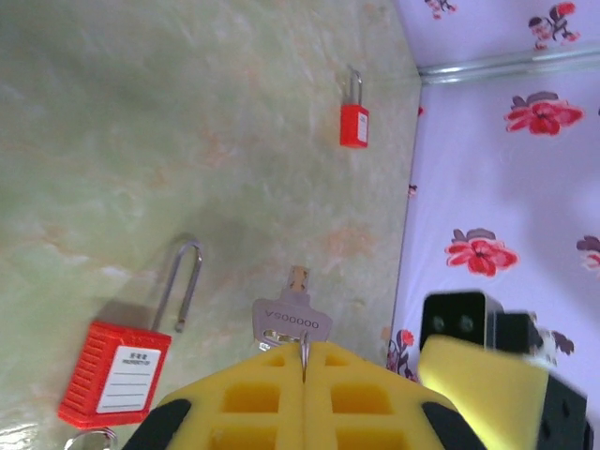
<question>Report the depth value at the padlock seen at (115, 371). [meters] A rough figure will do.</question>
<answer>0.18 m</answer>
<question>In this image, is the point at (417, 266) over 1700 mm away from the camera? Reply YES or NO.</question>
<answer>NO</answer>
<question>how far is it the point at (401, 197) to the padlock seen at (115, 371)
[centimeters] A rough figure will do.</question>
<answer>58 cm</answer>
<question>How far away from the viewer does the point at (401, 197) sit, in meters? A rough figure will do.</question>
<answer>0.68 m</answer>
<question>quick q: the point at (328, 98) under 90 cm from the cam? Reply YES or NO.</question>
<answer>YES</answer>
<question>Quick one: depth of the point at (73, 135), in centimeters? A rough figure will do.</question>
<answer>17 cm</answer>
